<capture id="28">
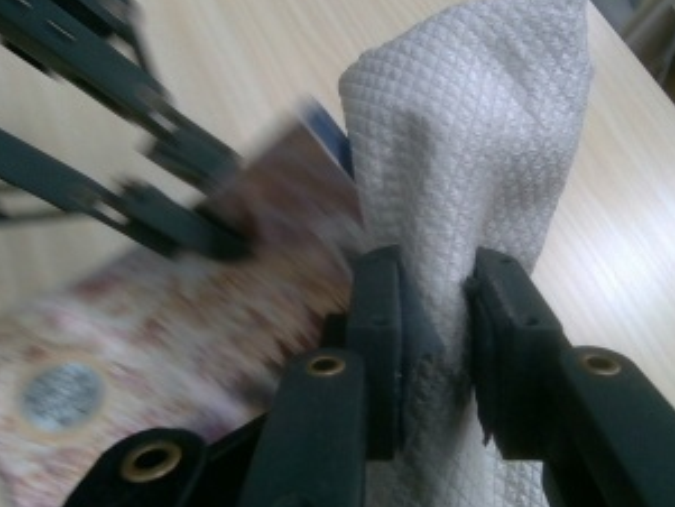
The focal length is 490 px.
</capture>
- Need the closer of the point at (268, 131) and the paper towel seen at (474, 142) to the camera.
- the paper towel seen at (474, 142)
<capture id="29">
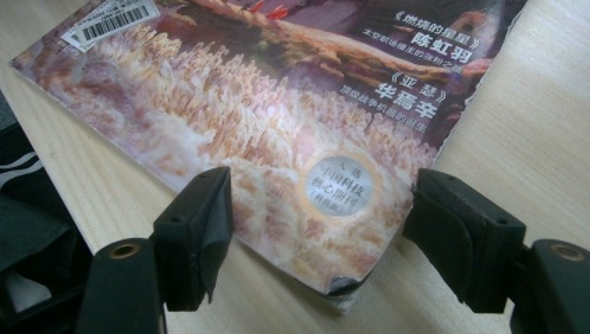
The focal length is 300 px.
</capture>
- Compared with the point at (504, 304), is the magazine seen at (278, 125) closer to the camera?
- no
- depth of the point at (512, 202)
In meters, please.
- approximately 0.112 m
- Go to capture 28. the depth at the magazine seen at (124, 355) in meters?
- approximately 0.190 m
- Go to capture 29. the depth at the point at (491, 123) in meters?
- approximately 0.125 m
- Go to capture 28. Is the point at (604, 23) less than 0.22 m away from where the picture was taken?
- no
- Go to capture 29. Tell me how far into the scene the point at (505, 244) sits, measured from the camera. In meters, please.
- approximately 0.062 m
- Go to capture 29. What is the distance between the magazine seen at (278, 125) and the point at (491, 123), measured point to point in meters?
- approximately 0.089 m
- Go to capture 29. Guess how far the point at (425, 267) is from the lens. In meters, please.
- approximately 0.104 m
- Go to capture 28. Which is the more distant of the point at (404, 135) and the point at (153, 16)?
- the point at (153, 16)
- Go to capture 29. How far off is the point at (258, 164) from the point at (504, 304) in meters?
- approximately 0.075 m
